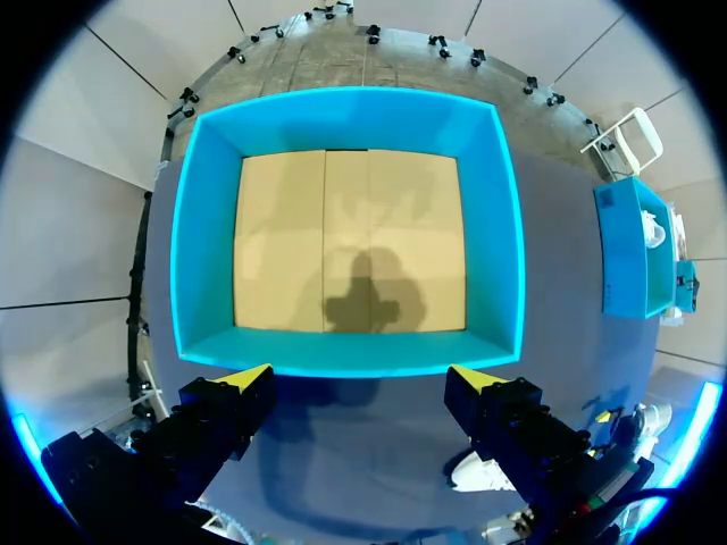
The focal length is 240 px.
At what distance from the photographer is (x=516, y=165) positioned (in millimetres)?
345

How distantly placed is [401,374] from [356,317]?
5.75 inches

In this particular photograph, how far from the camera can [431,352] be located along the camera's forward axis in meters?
0.244

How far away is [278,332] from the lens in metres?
0.326

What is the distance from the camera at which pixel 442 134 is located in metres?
0.279

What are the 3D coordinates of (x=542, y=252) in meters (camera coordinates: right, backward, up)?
(0.329, -0.346, 0.046)

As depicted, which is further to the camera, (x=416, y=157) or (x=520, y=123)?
(x=520, y=123)

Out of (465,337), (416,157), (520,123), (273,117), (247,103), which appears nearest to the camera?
(247,103)

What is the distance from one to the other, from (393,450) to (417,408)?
0.324 ft

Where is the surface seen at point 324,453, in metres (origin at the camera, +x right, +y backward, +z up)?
(-0.067, -0.343, -0.314)

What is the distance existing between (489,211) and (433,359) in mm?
188

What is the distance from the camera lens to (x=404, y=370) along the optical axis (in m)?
0.203

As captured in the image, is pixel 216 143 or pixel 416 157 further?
pixel 416 157

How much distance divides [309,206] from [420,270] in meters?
0.188

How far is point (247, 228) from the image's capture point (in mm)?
337

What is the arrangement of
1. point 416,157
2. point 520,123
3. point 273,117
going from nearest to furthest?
point 273,117 → point 416,157 → point 520,123

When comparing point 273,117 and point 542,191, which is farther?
point 542,191

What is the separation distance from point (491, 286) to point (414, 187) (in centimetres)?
18.2

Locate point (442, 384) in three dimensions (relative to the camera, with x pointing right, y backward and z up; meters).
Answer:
(0.129, -0.344, -0.170)

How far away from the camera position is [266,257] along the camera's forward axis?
0.338 metres

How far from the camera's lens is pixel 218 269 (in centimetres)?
29.8

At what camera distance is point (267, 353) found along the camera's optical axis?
0.775ft

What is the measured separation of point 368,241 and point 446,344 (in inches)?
6.92
